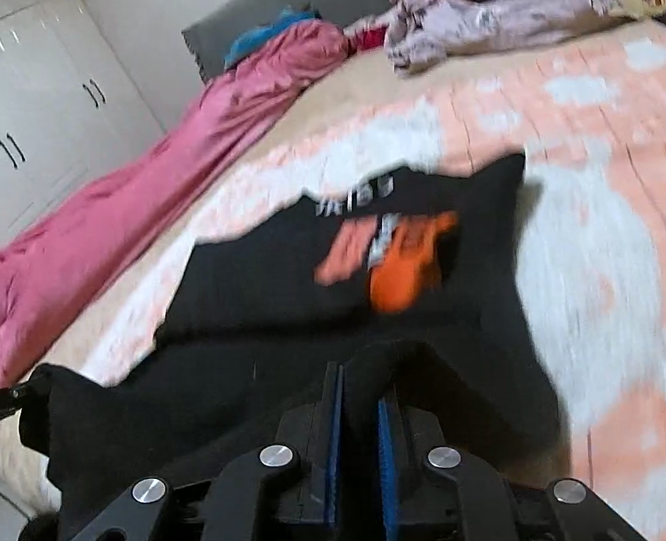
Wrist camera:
[request] What is the depth value of the spot at (x=46, y=58)? A rough figure will do. Write numbers in words.
[reply] One hundred ninety-eight centimetres
[request] How far is the spot at (x=146, y=300) from me, looking through this camera? A rough figure will do. Write numbers in words.
[reply] Fifty-seven centimetres
[request] In this picture, how far from the camera is the spot at (x=371, y=81)? A rough figure will do. Write numbers in words.
[reply] One hundred two centimetres
[request] Work out how far the spot at (x=295, y=271) is from the camera's viewpoint. A rough figure will do. Write numbers in words.
[reply] Thirty-eight centimetres
[request] Estimate the distance from the camera to the spot at (x=190, y=294). A rough figure will do. Write numbers in words.
[reply] Forty-four centimetres
[request] Which is at less depth: the spot at (x=27, y=304) or the spot at (x=659, y=396)?
[reply] The spot at (x=659, y=396)
